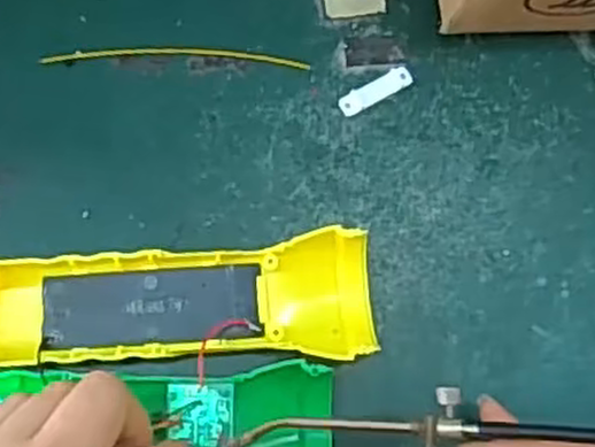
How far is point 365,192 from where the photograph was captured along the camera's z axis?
0.39 m

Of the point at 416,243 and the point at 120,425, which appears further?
the point at 416,243

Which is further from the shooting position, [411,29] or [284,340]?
[411,29]

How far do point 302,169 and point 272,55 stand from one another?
2.32 inches

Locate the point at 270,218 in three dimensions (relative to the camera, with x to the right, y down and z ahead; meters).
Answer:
(-0.012, -0.003, 0.388)

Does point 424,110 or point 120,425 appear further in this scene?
point 424,110

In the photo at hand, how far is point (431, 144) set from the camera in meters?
0.40

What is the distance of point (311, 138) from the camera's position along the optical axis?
0.40m

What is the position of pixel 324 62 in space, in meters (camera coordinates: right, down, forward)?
(0.013, -0.078, 0.407)

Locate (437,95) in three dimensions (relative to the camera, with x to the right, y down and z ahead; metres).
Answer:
(0.067, -0.061, 0.408)

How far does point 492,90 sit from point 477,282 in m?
0.09

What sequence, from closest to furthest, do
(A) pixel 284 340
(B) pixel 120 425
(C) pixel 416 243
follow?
1. (B) pixel 120 425
2. (A) pixel 284 340
3. (C) pixel 416 243

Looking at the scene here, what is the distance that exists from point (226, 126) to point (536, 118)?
5.79 inches

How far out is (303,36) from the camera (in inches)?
16.12

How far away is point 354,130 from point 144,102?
0.327 ft

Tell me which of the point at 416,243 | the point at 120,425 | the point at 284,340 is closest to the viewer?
the point at 120,425

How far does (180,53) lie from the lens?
1.322ft

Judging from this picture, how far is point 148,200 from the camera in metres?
0.39

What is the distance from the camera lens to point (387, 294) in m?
0.39

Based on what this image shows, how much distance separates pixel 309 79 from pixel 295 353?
0.13 meters

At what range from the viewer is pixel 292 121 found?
399 mm

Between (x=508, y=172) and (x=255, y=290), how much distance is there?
130 millimetres

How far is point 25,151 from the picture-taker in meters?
0.39
